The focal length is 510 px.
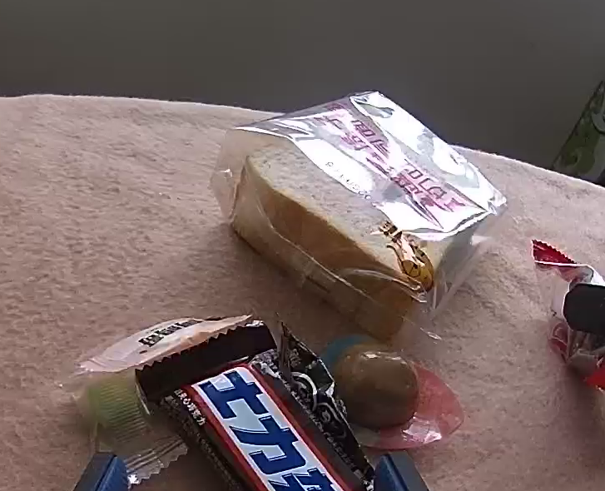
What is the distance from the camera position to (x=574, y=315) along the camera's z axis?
0.631 feet

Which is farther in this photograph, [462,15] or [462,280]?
[462,15]

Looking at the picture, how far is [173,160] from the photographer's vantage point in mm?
223

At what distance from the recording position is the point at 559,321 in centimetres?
21.6

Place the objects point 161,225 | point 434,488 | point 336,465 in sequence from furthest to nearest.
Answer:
point 161,225, point 434,488, point 336,465

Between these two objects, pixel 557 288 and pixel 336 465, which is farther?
pixel 557 288

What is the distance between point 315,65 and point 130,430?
66.7cm

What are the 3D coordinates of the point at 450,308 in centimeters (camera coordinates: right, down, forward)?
(6.1, 2.4, 20.4)

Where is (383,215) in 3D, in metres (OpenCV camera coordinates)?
(0.027, -0.010, 0.170)

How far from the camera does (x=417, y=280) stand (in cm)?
15.7

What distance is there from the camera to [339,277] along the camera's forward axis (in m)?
0.167

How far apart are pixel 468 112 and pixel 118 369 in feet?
2.661

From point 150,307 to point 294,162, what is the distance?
0.232 feet

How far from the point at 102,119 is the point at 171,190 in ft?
0.216

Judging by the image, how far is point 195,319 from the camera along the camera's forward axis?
16.0 centimetres

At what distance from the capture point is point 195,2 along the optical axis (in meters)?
0.612

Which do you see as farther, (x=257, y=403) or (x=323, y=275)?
(x=323, y=275)

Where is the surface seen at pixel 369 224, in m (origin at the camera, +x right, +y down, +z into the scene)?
(0.022, -0.007, 0.166)

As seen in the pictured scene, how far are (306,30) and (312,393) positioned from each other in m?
0.636

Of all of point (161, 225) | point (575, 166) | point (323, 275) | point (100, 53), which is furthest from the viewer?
point (575, 166)

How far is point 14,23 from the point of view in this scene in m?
0.557

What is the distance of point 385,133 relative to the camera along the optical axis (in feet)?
0.709

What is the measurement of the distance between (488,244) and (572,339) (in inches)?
2.67
